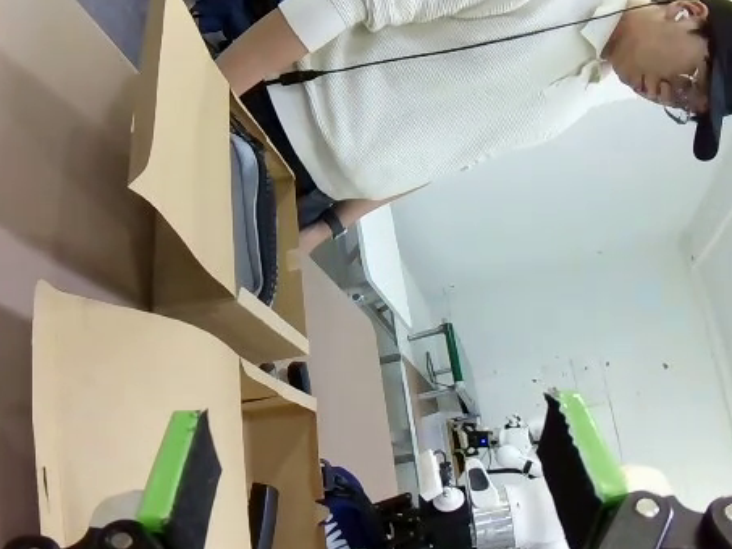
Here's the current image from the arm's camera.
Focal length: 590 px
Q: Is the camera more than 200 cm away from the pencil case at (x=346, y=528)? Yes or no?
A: No.
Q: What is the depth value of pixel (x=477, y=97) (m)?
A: 0.846 m.
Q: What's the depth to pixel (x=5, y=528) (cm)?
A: 27.8 cm.
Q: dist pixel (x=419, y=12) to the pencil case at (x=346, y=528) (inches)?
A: 27.6 in.
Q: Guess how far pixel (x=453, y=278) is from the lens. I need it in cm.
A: 444.7 cm.
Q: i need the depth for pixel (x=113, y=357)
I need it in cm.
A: 32.4 cm.
